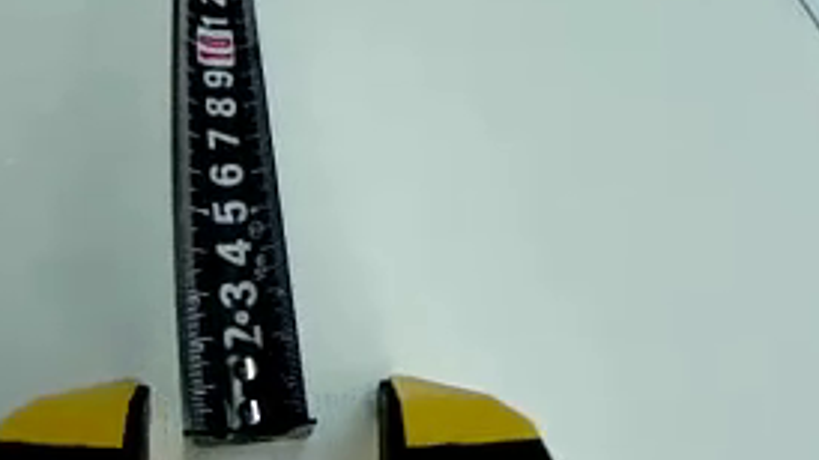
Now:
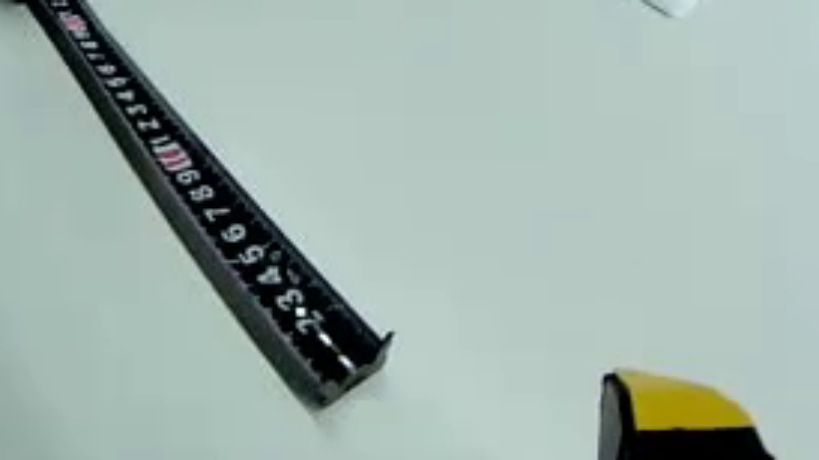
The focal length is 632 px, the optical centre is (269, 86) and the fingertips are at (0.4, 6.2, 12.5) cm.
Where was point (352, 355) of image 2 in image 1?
[266, 408]
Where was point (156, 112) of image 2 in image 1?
out of view
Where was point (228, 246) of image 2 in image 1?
[209, 189]
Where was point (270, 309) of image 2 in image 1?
[205, 295]
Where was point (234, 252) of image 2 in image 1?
[210, 200]
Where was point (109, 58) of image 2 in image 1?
out of view
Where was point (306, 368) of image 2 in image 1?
[197, 396]
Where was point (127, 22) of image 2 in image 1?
out of view
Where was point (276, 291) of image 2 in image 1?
[230, 275]
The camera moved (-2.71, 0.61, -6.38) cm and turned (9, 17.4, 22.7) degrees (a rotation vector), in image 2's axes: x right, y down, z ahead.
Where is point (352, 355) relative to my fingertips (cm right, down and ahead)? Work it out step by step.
Match in image 1: (266, 408)
Lens distortion: large, but it has little effect on this depth
With the camera's turn undone = (266, 408) rotated by (-9, -17.4, -22.7) degrees = (227, 563)
Parallax in y = 563 - 355 = 208 px
Pixels from centre = 563 - 86 = 477 px
Depth = (focal length * move down - pixels from centre * move ahead) / parallax = (632 * 0.61 - 477 * (-6.38)) / 208 = (385.52 - (-3043.26)) / 208 = 3428.78 / 208 = 16.5 cm
Right of the camera ~ 2.3 cm
Down from the camera ~ 7.6 cm
Offset = (right, down, depth) - fingertips = (2.3, 7.6, 16.5) - (0.4, 6.2, 12.5) = (1.9, 1.4, 4.0) cm
Would closing now pinch that exact spot? no
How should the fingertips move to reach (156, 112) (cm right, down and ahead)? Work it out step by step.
Match in image 1: out of view, so can't triangulate
Depth by eye ~ 24.0 cm
Right of the camera = (x - centre x) * depth / focal length = (156 - 269) * 24.0 / 632 = -4.3 cm
Down from the camera = (y - centre y) * depth / focal length = (112 - 86) * 24.0 / 632 = 1.0 cm
Offset = (right, down, depth) - fingertips = (-4.3, 1.0, 24.0) - (0.4, 6.2, 12.5) = (-4.7, -5.2, 11.5) cm
Would closing now pinch that exact spot? no
